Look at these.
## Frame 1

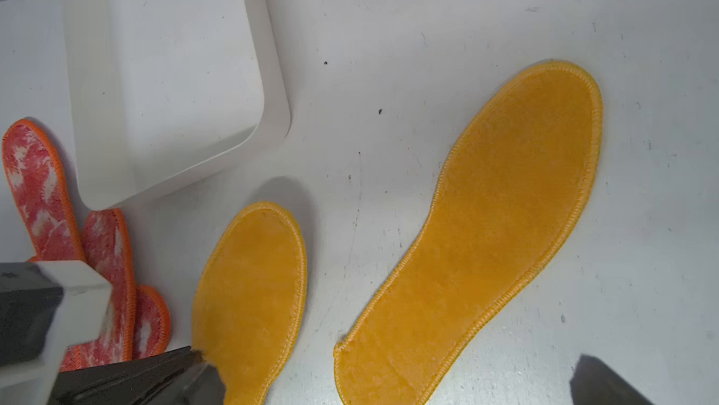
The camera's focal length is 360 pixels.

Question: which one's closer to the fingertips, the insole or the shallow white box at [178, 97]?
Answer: The insole.

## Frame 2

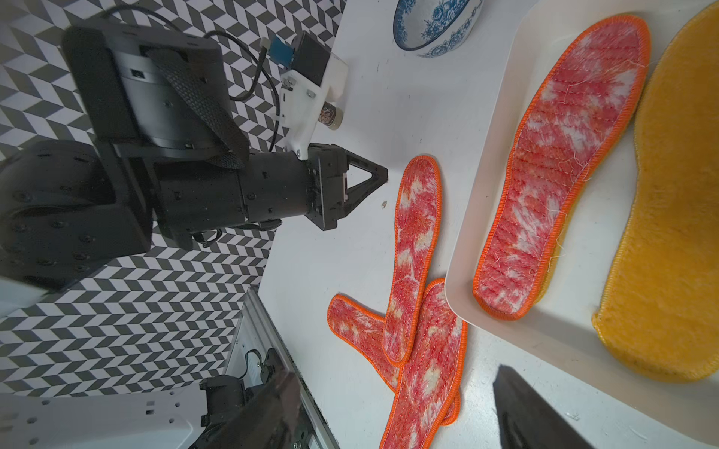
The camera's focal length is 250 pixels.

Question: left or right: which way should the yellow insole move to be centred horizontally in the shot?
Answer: Left.

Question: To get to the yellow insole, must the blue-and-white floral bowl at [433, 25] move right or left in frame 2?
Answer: Right.

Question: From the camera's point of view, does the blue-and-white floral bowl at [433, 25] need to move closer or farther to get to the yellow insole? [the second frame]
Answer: Closer.

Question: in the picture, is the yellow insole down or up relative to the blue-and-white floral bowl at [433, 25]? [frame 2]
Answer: Down.

